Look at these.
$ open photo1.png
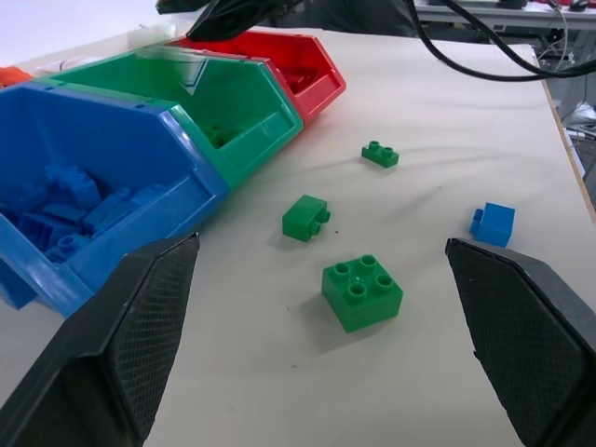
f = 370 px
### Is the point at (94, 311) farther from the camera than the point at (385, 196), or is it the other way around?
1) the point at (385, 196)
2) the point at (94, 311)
1)

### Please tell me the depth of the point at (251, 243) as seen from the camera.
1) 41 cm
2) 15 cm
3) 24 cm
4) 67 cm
3)

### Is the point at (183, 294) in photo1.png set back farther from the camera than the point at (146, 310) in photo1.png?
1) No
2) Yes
2)

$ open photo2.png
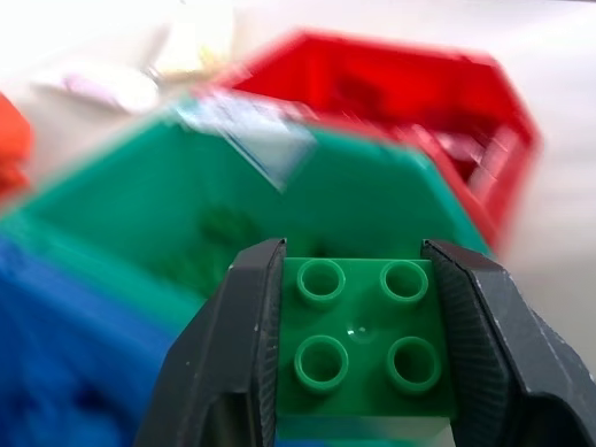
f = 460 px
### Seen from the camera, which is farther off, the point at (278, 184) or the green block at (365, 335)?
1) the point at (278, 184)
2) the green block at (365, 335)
1)

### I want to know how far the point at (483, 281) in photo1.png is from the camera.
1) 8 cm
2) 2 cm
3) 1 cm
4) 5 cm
1)

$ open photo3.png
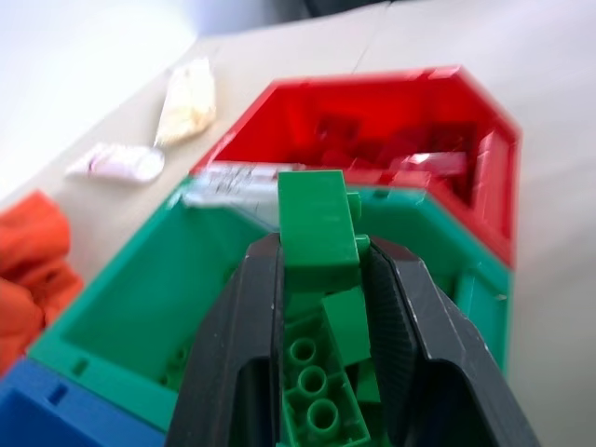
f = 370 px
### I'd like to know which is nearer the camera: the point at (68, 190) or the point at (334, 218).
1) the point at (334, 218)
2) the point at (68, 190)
1)

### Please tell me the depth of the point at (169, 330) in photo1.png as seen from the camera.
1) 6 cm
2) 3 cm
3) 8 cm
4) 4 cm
3)

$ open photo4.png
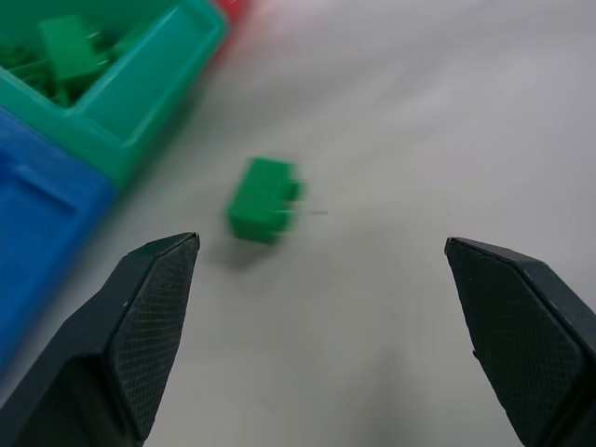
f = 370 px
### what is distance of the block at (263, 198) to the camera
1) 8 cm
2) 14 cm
2)

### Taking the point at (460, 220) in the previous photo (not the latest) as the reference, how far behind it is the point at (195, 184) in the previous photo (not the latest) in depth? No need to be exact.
4 cm

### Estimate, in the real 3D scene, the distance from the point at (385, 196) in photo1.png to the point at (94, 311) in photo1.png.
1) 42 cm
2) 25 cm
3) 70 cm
2)

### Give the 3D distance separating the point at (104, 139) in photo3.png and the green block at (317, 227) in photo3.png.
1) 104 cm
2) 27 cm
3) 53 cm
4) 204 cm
3)

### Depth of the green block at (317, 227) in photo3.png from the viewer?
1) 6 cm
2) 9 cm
2)

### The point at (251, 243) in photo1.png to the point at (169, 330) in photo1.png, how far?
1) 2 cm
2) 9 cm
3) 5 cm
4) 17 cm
4)

